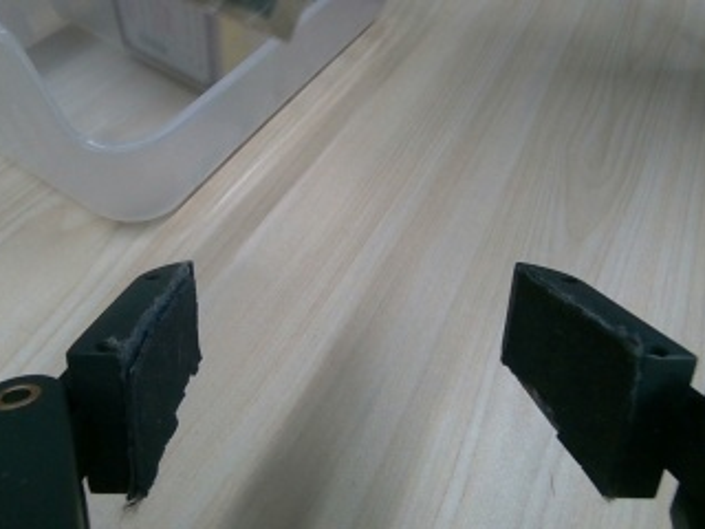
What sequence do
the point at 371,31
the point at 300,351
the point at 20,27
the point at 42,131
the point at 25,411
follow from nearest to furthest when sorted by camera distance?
the point at 25,411, the point at 42,131, the point at 300,351, the point at 20,27, the point at 371,31

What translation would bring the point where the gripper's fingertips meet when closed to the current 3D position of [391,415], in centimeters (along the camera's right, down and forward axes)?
(1.3, 4.4, 5.0)

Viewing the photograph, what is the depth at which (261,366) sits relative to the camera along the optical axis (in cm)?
16.3

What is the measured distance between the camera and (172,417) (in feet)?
0.28

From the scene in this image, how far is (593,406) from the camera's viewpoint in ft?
0.23

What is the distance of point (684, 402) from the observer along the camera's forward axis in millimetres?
65

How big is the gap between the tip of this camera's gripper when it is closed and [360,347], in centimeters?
6.5

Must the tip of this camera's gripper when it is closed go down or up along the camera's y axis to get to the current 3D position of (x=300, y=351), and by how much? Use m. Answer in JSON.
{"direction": "down", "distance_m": 0.023}

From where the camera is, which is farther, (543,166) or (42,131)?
(543,166)

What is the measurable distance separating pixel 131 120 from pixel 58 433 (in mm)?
184

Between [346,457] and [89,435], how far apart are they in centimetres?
10.0

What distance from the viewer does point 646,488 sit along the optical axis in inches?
2.65

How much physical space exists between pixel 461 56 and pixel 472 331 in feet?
0.57

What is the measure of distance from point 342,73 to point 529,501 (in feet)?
0.69

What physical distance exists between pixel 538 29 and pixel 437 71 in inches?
3.62

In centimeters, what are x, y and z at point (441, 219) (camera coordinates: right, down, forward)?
(3.8, -2.0, 21.3)

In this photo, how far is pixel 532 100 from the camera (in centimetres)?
27.0

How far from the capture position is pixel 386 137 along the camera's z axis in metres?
0.23

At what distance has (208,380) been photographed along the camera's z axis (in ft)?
0.52

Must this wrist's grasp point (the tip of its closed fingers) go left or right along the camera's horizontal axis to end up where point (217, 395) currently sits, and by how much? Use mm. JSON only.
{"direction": "left", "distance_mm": 45}

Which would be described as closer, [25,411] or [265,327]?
[25,411]

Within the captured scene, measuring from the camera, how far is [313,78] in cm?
24.6

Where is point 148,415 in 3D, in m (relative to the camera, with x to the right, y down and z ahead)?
(-0.033, 0.024, 0.074)

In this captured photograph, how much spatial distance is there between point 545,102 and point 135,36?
21.4 cm

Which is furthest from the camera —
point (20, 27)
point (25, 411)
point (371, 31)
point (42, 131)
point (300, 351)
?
point (371, 31)

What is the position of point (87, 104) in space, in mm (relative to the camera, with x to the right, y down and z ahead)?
(-122, -73, 208)
